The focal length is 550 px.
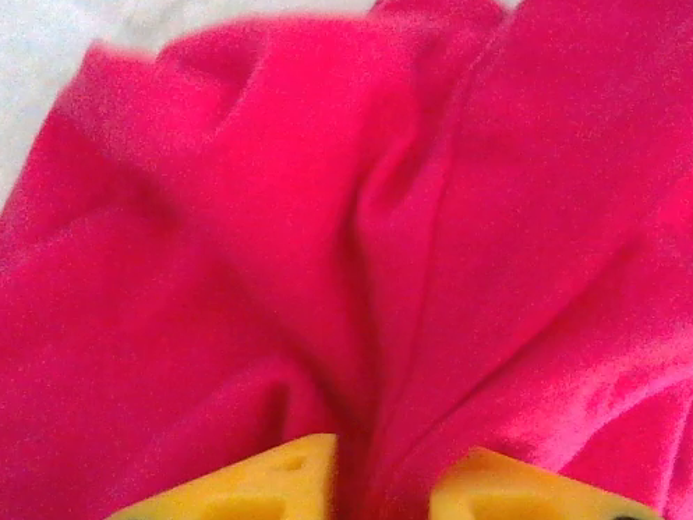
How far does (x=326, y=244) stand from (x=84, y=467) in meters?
0.06

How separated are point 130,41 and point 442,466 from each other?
161 mm

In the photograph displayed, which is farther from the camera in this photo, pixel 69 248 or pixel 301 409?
pixel 69 248

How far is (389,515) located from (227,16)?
0.561 ft

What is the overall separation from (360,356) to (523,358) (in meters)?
0.03

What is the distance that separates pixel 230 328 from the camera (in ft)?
0.36

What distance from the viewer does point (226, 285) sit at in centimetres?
11.2

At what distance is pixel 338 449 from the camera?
0.289 ft

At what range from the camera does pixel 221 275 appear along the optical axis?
0.368ft

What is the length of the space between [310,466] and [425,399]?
0.02 m

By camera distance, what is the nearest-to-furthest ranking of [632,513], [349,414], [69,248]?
[632,513]
[349,414]
[69,248]

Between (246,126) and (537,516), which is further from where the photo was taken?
(246,126)

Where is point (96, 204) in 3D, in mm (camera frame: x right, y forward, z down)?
(-58, 128, -13)

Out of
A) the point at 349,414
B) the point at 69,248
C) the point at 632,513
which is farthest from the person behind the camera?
the point at 69,248

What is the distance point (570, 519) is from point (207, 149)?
0.283ft

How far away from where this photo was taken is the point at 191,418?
0.10 metres

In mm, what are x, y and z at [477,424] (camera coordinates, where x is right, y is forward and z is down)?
(18, 73, 22)

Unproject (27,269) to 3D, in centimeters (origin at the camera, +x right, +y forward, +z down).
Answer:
(-6.7, 11.7, 0.2)

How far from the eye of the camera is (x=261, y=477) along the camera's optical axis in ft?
0.24

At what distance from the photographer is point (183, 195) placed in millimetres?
109

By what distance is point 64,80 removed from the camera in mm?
165

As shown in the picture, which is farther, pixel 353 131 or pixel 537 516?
pixel 353 131

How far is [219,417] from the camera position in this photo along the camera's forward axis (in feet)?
0.32
